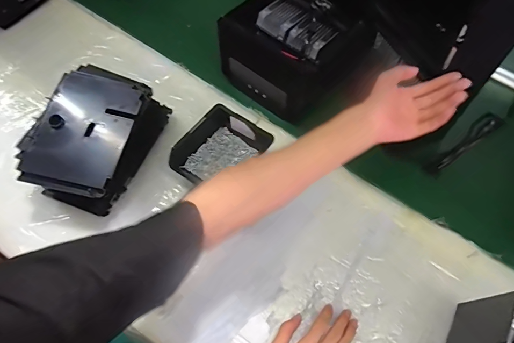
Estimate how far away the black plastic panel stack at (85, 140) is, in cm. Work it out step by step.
Endpoints: (127, 77), (52, 198)
True size ≈ 22.4 cm
Apparent size = √((127 − 52)² + (198 − 77)²) = 142 px
Focal length ≈ 340 px
Distance = focal length × true size / apparent size = 340 × 22.4 / 142 = 53.6 cm
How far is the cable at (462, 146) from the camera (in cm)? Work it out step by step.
Endpoints: (425, 171), (497, 115)
True size ≈ 16.2 cm
Apparent size = √((497 − 425)² + (171 − 115)²) = 91 px
Distance = focal length × true size / apparent size = 340 × 16.2 / 91 = 60.5 cm
